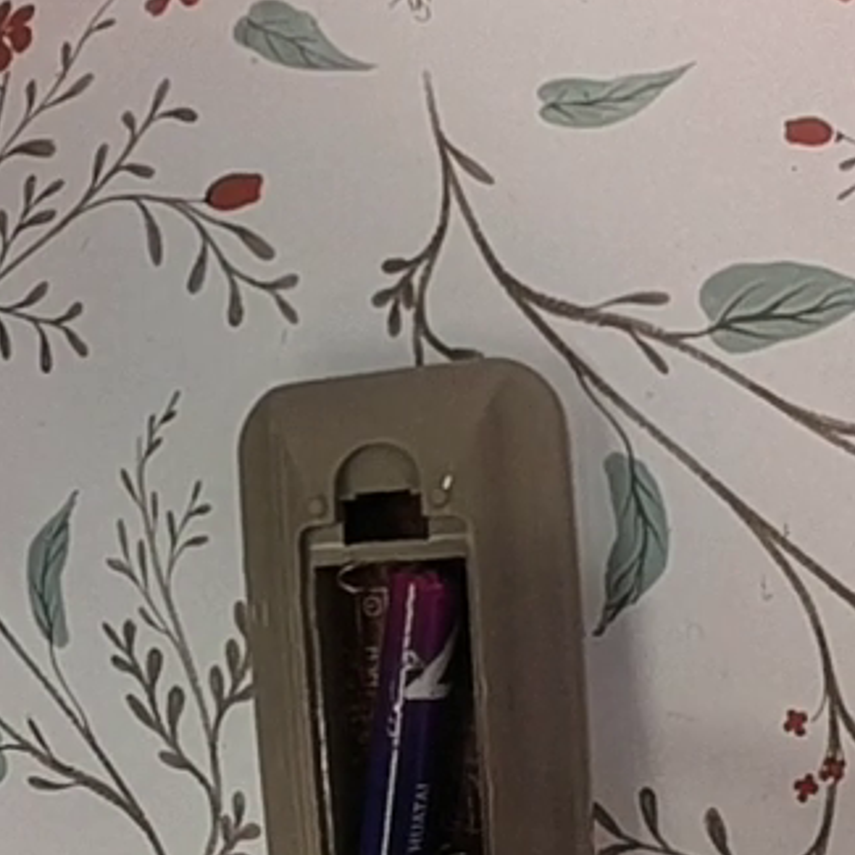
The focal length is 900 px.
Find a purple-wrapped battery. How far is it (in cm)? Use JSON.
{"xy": [422, 601], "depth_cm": 12.0}
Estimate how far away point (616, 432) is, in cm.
13.4
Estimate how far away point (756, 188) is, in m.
0.131
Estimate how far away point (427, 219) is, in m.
0.145
